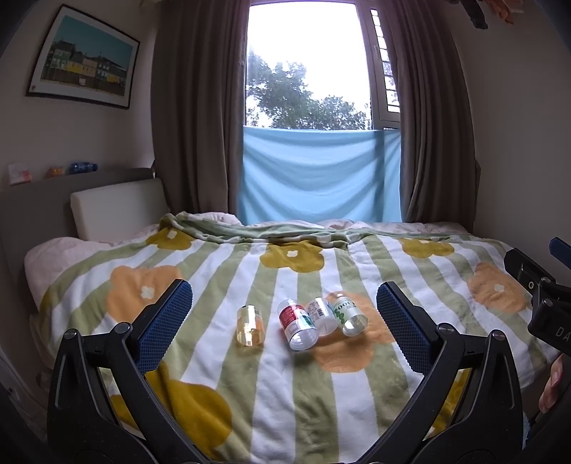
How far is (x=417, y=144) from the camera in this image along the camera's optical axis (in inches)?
43.73

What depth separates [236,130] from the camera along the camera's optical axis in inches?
46.41

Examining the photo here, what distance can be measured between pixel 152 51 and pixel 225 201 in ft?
4.166

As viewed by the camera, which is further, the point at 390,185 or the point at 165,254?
the point at 390,185

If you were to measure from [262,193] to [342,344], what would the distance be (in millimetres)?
1130

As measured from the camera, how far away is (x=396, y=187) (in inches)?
52.93

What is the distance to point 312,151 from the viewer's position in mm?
1337

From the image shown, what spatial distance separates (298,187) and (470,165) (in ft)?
3.927

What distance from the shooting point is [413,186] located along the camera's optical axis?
1.177 m

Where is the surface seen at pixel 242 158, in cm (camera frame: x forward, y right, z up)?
(128.2, -26.2, 36.7)

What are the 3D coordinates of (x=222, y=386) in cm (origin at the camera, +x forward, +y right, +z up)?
(29.5, -11.2, -29.6)

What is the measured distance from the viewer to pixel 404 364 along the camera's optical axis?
1.020ft

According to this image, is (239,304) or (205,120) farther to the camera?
(205,120)

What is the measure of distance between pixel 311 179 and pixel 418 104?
856mm

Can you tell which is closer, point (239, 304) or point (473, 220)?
point (239, 304)

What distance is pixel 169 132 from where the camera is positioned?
114.9 centimetres

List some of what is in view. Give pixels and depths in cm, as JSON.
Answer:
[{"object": "white pillow", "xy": [118, 211], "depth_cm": 82.7}, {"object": "blue cloth", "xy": [321, 175], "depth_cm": 136.6}, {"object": "red-labelled cup", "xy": [298, 324], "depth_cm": 40.6}, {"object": "striped flower blanket", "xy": [278, 393], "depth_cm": 28.8}, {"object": "yellowish cup", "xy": [250, 325], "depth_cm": 41.6}, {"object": "green-labelled cup", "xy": [348, 314], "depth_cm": 43.3}]

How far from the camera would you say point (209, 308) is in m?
0.528
